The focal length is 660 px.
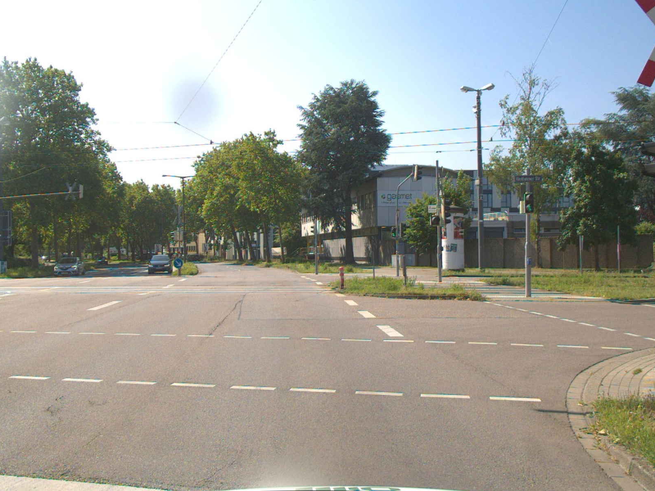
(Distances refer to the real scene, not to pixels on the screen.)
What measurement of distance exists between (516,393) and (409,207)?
1961 inches

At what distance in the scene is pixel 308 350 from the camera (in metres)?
9.96

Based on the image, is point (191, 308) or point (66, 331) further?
point (191, 308)

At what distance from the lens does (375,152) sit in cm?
6465

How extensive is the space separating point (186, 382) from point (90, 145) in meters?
59.5

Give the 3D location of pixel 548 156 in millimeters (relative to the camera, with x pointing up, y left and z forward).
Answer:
(5954, -15420, 46526)

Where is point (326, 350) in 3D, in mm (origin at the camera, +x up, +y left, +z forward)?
(-1523, 17, 10045)

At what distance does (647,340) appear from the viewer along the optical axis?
11.4 m

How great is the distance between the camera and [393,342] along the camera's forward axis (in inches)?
428

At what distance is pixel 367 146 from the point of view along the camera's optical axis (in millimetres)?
65070

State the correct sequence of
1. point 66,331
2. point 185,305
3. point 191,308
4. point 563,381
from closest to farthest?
point 563,381 → point 66,331 → point 191,308 → point 185,305

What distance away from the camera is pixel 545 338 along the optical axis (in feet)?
37.7

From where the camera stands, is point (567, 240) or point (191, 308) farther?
point (567, 240)

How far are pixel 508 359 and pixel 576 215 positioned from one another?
39027 millimetres

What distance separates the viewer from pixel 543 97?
4757cm

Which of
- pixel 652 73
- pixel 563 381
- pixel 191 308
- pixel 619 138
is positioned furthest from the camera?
pixel 619 138

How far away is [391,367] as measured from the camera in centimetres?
857

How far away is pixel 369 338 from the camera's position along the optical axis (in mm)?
11385

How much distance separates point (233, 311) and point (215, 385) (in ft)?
29.6

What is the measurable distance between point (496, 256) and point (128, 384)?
161ft

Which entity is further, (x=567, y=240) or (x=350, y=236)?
(x=350, y=236)

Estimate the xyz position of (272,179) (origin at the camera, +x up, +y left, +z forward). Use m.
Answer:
(5.93, 5.11, 61.83)

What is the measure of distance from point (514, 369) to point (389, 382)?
194 cm
